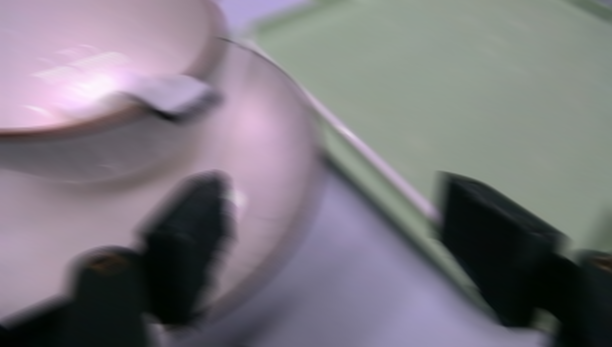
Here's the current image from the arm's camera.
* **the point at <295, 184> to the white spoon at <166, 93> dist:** 8.3 cm
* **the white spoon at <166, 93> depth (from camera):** 9.1 cm
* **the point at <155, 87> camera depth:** 9.5 cm
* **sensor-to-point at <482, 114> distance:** 23.5 cm
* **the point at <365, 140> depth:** 20.7 cm
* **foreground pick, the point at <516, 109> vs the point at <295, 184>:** the point at <295, 184>
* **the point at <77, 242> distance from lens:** 14.3 cm
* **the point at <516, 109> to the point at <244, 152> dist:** 21.2 cm
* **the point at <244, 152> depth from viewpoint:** 18.3 cm
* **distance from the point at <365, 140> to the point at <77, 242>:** 16.7 cm
